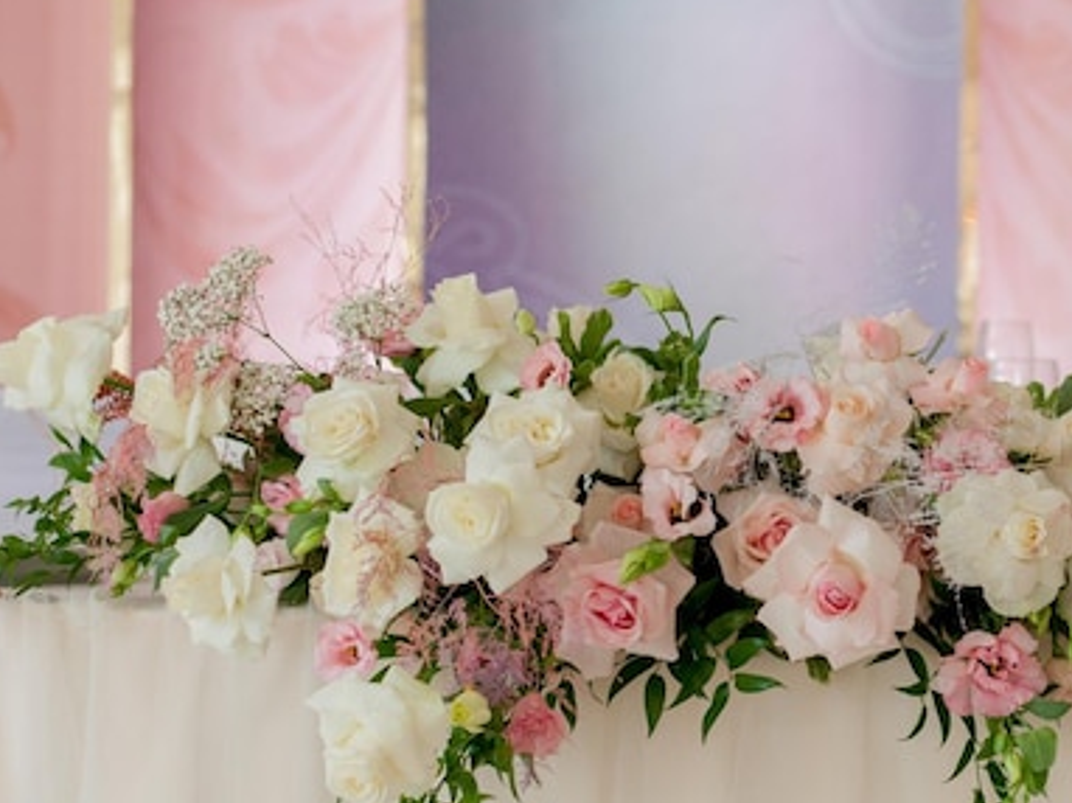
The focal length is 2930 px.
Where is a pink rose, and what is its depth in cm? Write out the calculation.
Pixel: (837, 588)
Edges: (747, 593), (919, 576)
Apparent size = sqrt((919 - 747)^2 + (593 - 576)^2) = 173 px
Actual size: about 11.2 cm
Depth = focal length * actual size / apparent size = 2930 * 11.2 / 173 = 189.7 cm
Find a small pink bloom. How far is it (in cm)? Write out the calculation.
Pixel: (992, 672)
Edges: (941, 692), (1036, 655)
Apparent size = sqrt((1036 - 941)^2 + (692 - 655)^2) = 102 px
Actual size: about 6.8 cm
Depth = focal length * actual size / apparent size = 2930 * 6.8 / 102 = 195.3 cm
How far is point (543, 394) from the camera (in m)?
1.96
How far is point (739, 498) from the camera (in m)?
1.99
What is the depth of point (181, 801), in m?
2.09
